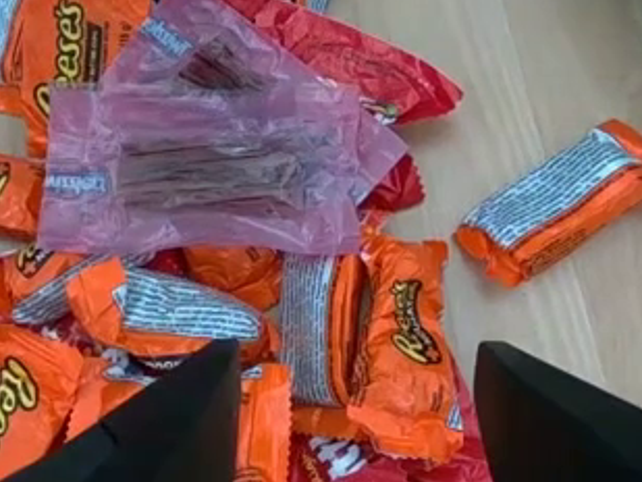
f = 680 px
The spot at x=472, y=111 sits 26.0 cm from the camera.
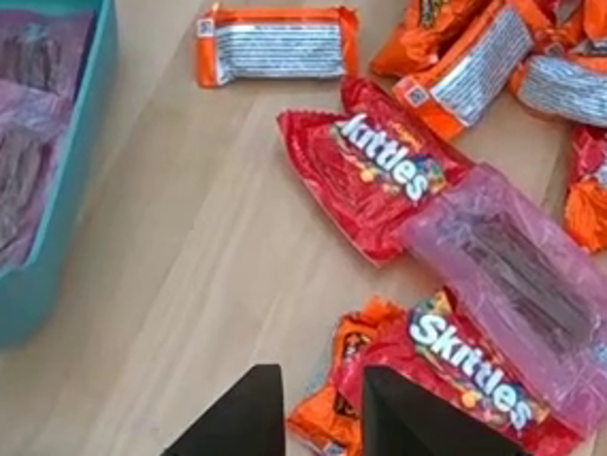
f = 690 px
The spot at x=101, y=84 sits 30.4 cm from the camera.
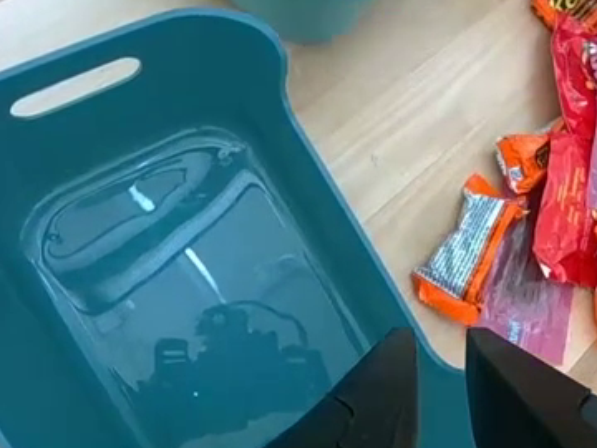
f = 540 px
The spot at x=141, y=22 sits 20.3 cm from the camera.
